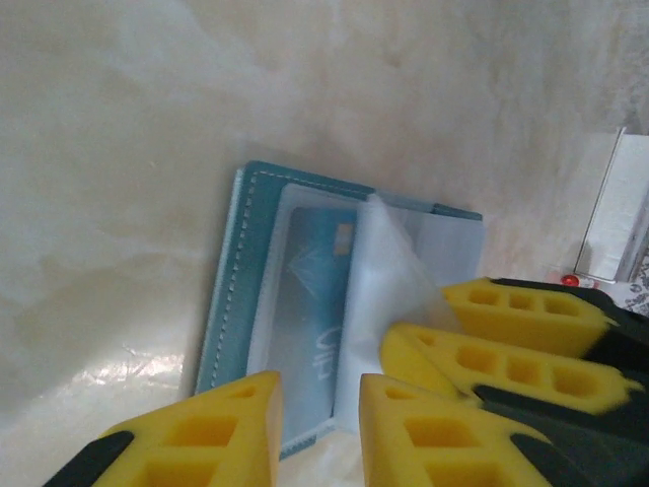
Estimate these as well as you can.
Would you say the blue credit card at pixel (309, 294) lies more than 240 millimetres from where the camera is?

nope

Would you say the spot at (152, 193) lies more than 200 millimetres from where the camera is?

nope

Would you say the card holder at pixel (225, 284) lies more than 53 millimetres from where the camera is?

yep

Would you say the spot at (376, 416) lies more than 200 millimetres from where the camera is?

nope

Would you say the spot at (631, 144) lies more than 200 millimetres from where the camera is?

yep

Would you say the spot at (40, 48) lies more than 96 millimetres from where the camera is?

nope

